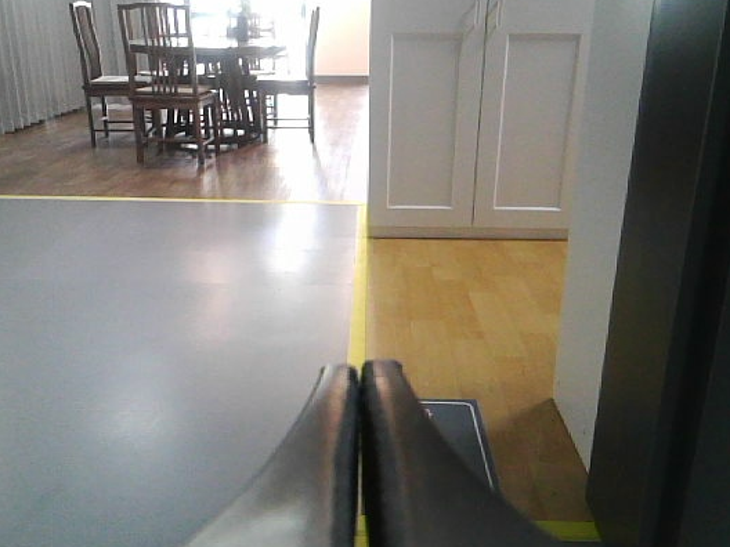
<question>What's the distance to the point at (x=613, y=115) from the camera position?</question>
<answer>The depth is 4.5 feet.</answer>
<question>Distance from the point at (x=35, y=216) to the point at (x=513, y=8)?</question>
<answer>8.0 feet</answer>
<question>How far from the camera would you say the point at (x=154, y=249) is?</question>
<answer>Looks like 9.6 feet.</answer>
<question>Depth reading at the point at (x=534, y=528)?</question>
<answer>I'd say 0.2 feet.</answer>
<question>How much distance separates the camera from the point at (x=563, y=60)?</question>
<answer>About 9.0 feet from the camera.</answer>
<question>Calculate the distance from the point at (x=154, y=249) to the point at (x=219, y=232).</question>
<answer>Roughly 1.0 feet in a straight line.</answer>
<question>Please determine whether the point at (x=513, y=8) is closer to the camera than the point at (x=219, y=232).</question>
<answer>yep</answer>
